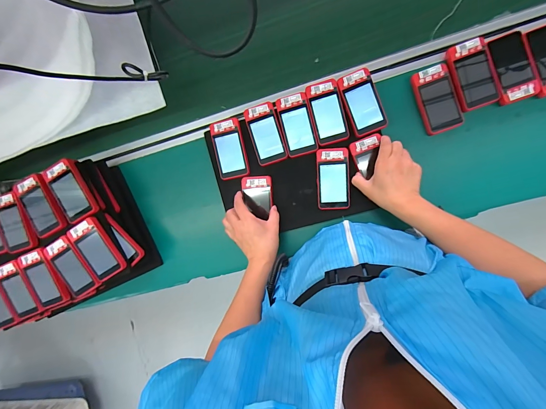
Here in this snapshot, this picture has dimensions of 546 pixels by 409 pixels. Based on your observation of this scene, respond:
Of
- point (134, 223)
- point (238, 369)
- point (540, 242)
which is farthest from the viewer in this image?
point (540, 242)

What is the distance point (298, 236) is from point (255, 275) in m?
0.171

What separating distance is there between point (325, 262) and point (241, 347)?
175 millimetres

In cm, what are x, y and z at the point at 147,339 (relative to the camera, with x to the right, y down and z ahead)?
(-67.8, 72.7, 154.4)

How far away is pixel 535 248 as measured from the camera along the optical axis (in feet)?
4.486

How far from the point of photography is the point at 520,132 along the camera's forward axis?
1.771ft

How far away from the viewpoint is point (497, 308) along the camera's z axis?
0.716 feet

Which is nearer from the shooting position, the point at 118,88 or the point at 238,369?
the point at 238,369

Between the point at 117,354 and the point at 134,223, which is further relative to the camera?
the point at 117,354

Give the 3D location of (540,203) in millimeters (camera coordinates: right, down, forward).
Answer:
(1238, -3, 1330)

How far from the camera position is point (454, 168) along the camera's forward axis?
57.2 centimetres

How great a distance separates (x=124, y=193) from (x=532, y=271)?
725 millimetres

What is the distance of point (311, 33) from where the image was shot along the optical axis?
60.9 centimetres

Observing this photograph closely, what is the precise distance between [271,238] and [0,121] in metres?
0.576

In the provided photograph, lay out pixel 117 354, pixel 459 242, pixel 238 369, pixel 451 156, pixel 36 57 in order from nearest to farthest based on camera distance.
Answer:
pixel 238 369, pixel 459 242, pixel 36 57, pixel 451 156, pixel 117 354

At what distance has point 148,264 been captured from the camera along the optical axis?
24.66 inches

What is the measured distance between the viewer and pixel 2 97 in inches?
21.50

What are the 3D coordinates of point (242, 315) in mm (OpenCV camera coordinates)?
(-49, 176, 455)

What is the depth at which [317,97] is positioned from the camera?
22.05 inches

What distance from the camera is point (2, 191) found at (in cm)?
69.0

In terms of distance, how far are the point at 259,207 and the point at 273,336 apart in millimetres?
363

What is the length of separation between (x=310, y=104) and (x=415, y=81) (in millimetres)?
197
